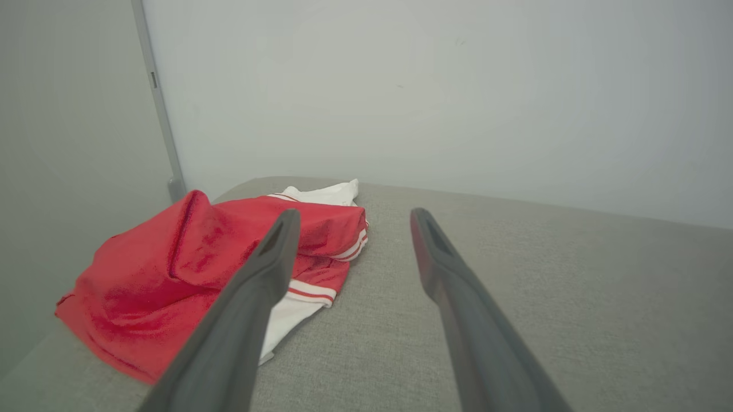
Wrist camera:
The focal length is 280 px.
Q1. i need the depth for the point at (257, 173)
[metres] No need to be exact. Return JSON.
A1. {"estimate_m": 0.76}

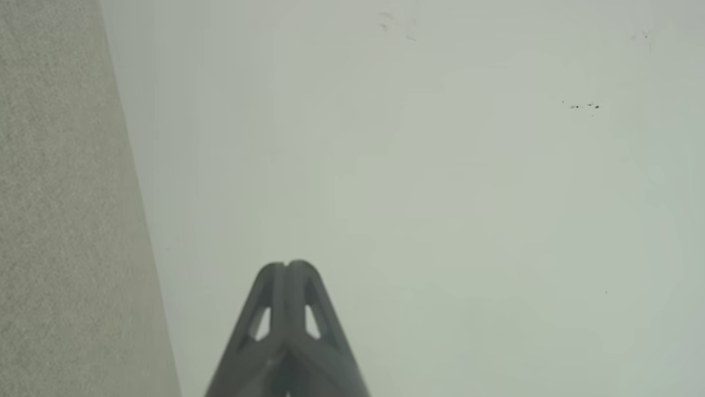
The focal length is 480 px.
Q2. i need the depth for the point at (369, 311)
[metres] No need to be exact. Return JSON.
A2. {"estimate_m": 0.76}

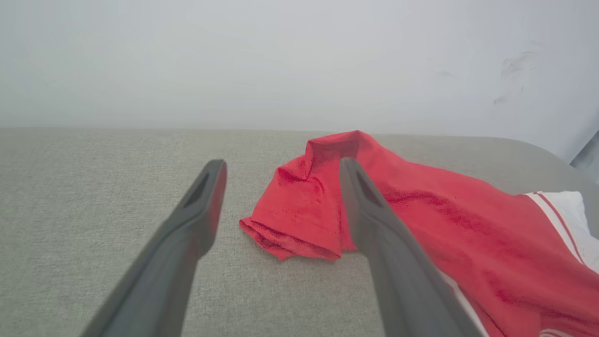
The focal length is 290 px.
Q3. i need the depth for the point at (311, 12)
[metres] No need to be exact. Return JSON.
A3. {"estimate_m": 0.47}

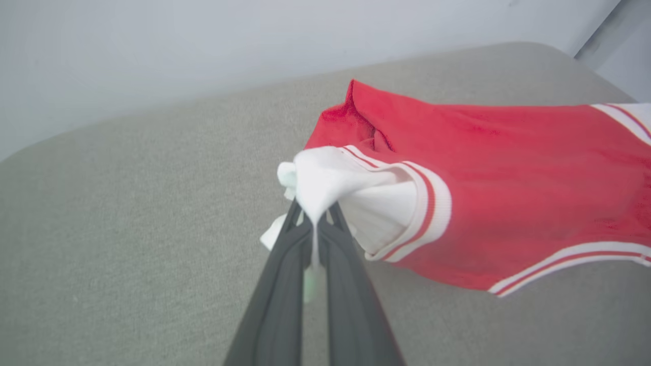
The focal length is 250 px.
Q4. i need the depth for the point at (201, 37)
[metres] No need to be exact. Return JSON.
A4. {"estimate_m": 0.46}

